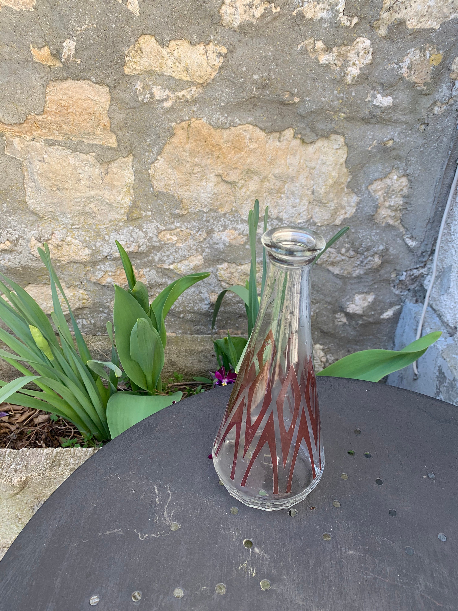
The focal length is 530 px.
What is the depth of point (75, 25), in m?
0.682
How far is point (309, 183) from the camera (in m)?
0.827
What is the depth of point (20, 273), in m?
0.877
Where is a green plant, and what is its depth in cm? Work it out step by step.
Position in the image: (141, 346)
Edge pixels: (119, 244), (130, 425)
Size in the image = sqrt((130 - 119)**2 + (425 - 244)**2) = 181 px
Actual size ~ 24.3 cm
Depth = focal length * actual size / size in the image = 530 * 24.3 / 181 = 71.2 cm
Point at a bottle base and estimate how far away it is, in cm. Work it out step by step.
Position in the image: (274, 501)
Edge pixels: (231, 495), (314, 487)
Size in the image = sqrt((314 - 231)**2 + (495 - 487)**2) = 83 px
Actual size ~ 7.4 cm
Depth = focal length * actual size / size in the image = 530 * 7.4 / 83 = 47.3 cm
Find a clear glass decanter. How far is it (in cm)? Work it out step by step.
Position in the image: (276, 388)
Edge pixels: (264, 508), (293, 229)
Size in the image = sqrt((293 - 264)**2 + (508 - 229)**2) = 281 px
Actual size ~ 24.9 cm
Depth = focal length * actual size / size in the image = 530 * 24.9 / 281 = 47.0 cm
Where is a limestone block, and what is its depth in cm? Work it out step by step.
Position in the image: (256, 172)
Edge pixels: (157, 159), (355, 194)
Size in the image = sqrt((355 - 157)**2 + (194 - 159)**2) = 201 px
Actual size ~ 31.1 cm
Depth = focal length * actual size / size in the image = 530 * 31.1 / 201 = 82.0 cm
